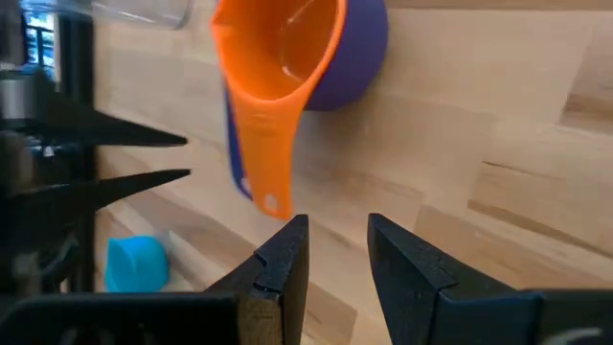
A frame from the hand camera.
[request] Is the light blue cup less than 0.16 meters from the gripper's fingertips?
[reply] no
